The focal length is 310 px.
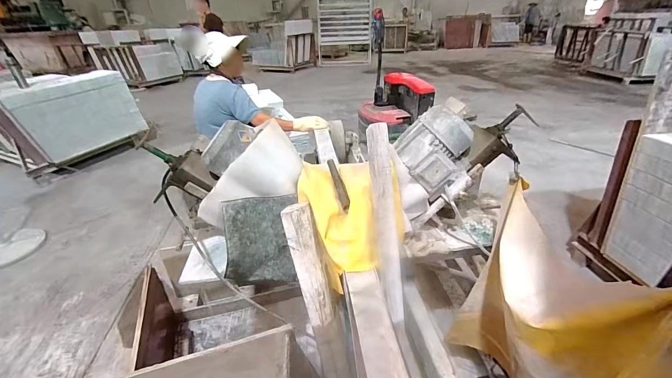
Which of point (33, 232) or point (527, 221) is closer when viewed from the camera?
point (527, 221)

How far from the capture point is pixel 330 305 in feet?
2.862

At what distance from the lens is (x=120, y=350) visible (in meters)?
1.415

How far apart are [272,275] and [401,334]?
400mm

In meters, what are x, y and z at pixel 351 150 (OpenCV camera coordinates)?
(0.094, -0.242, 1.930)

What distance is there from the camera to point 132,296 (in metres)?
1.662

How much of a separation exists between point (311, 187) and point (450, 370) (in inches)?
24.84

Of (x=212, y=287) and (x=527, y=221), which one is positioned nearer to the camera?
(x=527, y=221)

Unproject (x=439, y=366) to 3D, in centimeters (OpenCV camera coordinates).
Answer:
(28.8, 49.5, 86.0)

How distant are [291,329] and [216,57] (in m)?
1.423

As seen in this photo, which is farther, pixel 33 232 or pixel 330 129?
pixel 33 232

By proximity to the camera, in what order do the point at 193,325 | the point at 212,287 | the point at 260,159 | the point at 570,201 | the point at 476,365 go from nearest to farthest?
the point at 260,159
the point at 476,365
the point at 193,325
the point at 212,287
the point at 570,201

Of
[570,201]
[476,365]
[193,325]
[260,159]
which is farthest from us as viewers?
[570,201]

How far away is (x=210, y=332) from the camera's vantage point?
1.489 meters

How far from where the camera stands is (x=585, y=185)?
1996 mm

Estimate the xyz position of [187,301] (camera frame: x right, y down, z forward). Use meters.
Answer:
(-0.757, 0.572, 1.573)

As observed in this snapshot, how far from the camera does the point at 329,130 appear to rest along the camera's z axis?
1.720 meters

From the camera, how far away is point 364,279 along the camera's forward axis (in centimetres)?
75.2

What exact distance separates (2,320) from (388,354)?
2.083 m

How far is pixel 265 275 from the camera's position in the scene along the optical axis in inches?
33.67

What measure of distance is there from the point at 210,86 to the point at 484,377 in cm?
186.9

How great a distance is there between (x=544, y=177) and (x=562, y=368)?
1.808 meters

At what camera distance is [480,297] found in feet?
3.463
